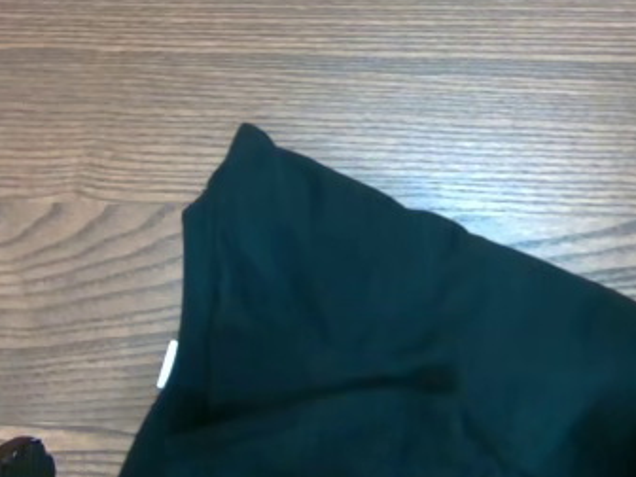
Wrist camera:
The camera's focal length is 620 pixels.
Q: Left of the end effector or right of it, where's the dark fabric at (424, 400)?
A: Right.
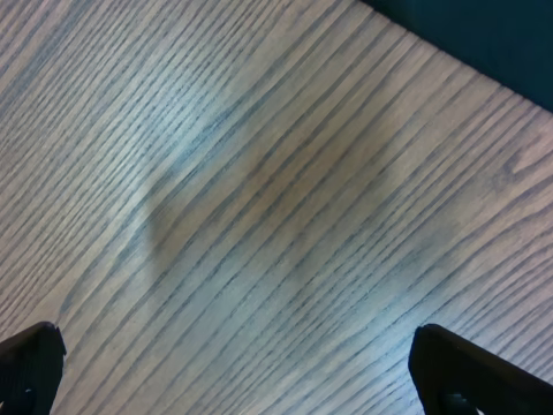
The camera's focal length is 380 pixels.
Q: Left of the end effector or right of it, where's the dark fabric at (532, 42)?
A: Right.
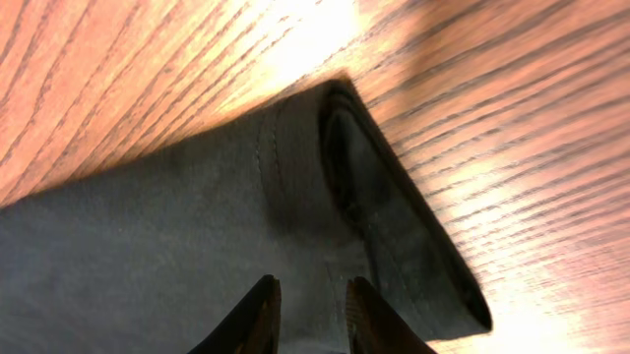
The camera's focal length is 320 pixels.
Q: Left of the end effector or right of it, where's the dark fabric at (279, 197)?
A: Left.
